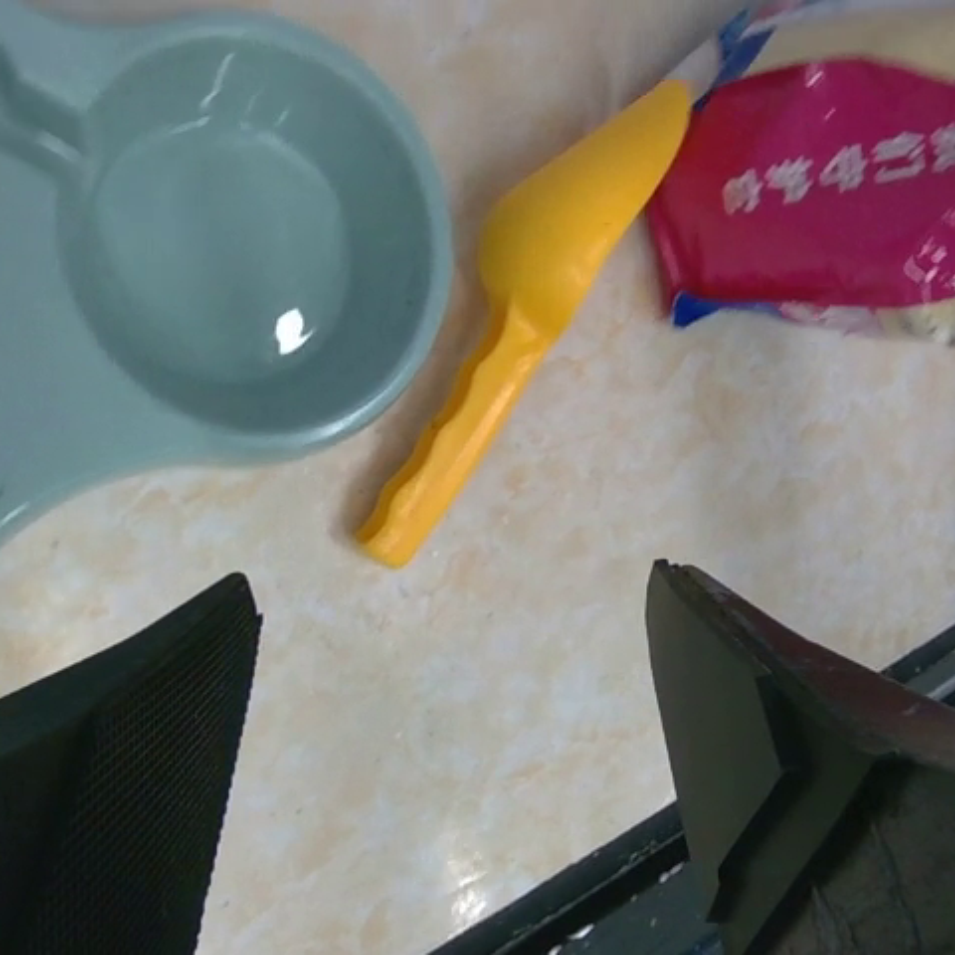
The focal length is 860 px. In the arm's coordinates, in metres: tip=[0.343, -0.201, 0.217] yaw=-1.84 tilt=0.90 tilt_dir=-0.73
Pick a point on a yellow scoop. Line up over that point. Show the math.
Yellow scoop: at (568, 209)
Spot straight below the gripper: (199, 487)
Error right in the picture: about 0.127 m
Error up in the picture: about 0.105 m
Picture right, in the arm's axes = (cos(yaw), sin(yaw)) = (cos(-1.84), sin(-1.84)) = (-0.266, -0.964)
Picture up, in the arm's axes = (-sin(yaw), cos(yaw)) = (0.964, -0.266)
Move = error right * picture right + error up * picture up = 0.127 * (-0.266, -0.964) + 0.105 * (0.964, -0.266) = (0.067, -0.150) m
New position = tip + move = (0.343, -0.201) + (0.067, -0.150) = (0.410, -0.351) m
Length of the move = sqrt(0.067^2 + (-0.150)^2) = 0.164 m
Lined up already (within 0.02 m)? 0.164 >= 0.02, so no
